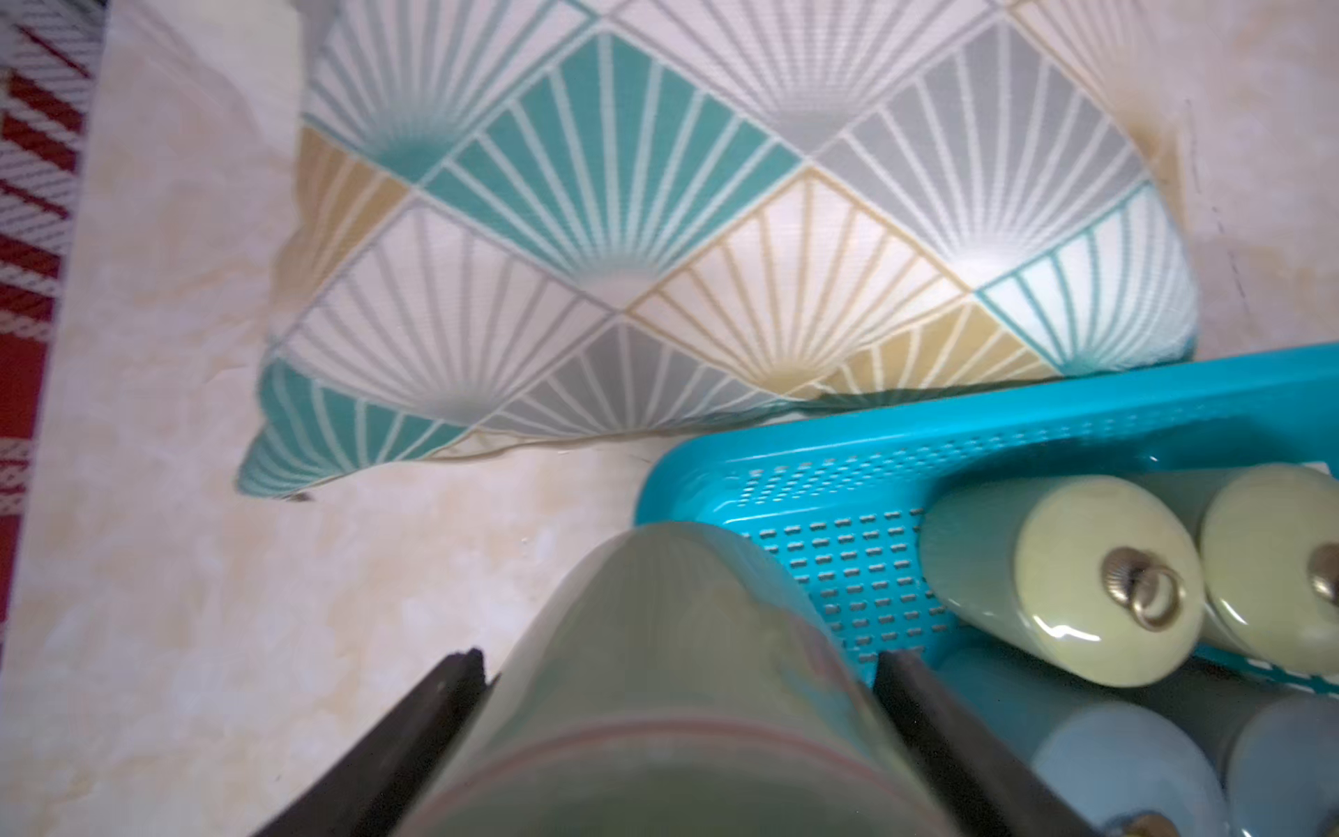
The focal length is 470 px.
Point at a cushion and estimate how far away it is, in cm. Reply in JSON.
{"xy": [653, 217], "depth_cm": 15.0}
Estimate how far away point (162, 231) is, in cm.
30.3
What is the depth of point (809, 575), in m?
0.28
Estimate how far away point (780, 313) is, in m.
0.17
